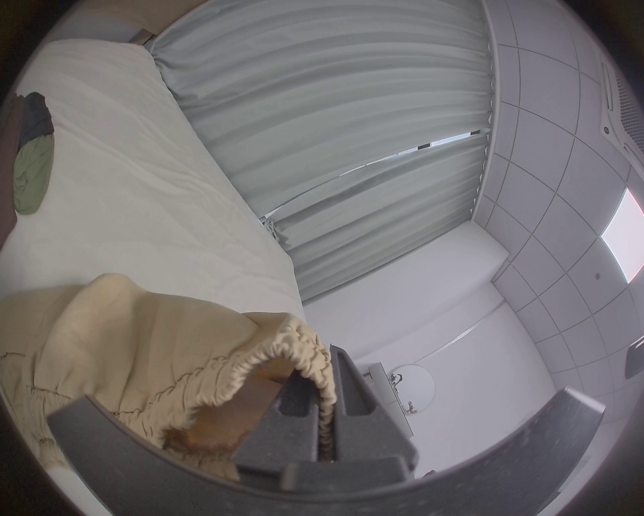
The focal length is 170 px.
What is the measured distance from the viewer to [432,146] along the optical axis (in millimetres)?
1215

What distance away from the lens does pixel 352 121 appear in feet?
3.12

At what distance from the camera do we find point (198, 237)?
20.07 inches

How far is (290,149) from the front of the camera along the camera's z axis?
1.00m

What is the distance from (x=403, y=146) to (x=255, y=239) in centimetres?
131.0

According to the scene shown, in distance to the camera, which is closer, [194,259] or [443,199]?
[194,259]

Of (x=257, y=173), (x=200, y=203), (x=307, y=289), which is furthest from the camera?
(x=307, y=289)

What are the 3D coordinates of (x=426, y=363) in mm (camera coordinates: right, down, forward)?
(1419, 1425, 1919)

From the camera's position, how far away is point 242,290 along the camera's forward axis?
64.3 cm

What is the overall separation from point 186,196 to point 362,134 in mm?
1124

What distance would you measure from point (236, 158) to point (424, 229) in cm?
205.5

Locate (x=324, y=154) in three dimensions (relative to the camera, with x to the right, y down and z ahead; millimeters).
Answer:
(18, -704, 1076)

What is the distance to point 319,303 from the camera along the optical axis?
86.45 inches

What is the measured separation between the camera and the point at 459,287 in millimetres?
1773

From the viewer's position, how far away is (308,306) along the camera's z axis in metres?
2.21

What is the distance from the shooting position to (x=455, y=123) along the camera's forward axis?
1.06m

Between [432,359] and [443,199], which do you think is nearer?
[443,199]

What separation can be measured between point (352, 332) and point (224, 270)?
175.0 centimetres

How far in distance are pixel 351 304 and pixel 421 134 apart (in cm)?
190.7

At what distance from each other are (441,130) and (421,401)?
9.954ft

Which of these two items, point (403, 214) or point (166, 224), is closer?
point (166, 224)

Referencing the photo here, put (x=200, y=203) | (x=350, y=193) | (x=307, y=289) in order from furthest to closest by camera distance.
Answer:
(x=307, y=289) → (x=350, y=193) → (x=200, y=203)

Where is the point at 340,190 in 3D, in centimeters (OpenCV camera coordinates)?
(14.3, -52.5, 130.0)
